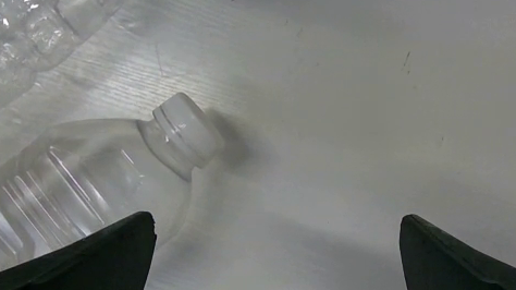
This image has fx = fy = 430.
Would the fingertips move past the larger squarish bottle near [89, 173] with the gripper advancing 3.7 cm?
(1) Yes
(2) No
(2) No
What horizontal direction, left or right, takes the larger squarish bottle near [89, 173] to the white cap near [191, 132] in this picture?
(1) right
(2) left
(1) right
